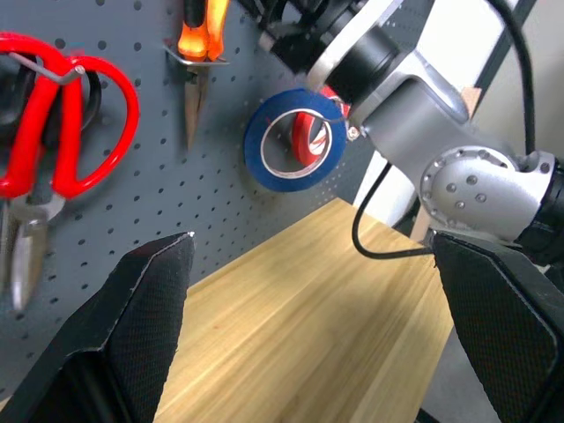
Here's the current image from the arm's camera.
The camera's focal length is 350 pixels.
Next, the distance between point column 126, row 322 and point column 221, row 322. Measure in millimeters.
321 mm

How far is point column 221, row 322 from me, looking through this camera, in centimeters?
36.7 cm

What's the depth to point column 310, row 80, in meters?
0.217 m

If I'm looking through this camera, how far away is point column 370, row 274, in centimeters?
48.2 cm

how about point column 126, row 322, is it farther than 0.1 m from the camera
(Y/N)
N

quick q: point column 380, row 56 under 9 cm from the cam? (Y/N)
N

